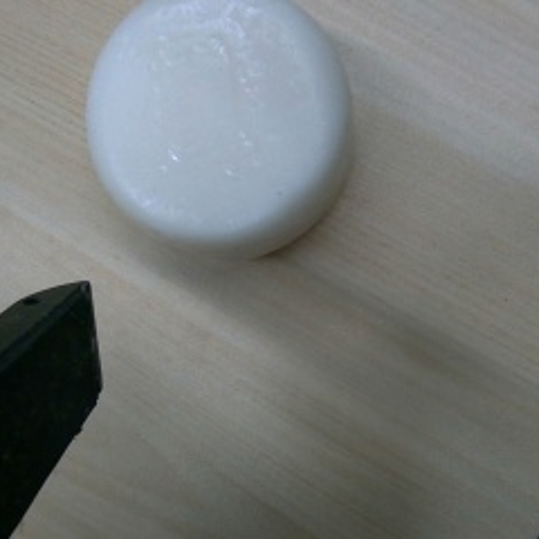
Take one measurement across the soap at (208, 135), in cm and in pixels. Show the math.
True size ~ 6.4 cm
Opposite edges: (86, 135), (353, 135)
Size in the image = 353 - 86 = 267 px
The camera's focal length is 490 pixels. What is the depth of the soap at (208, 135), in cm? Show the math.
Distance from the camera = focal length * true size / size in the image = 490 * 6.4 / 267 = 11.7 cm
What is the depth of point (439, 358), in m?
0.141
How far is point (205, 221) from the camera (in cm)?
11.2
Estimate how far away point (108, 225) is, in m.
0.154
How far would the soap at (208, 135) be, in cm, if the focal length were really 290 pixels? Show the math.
Distance from the camera = focal length * true size / size in the image = 290 * 6.4 / 267 = 7.0 cm
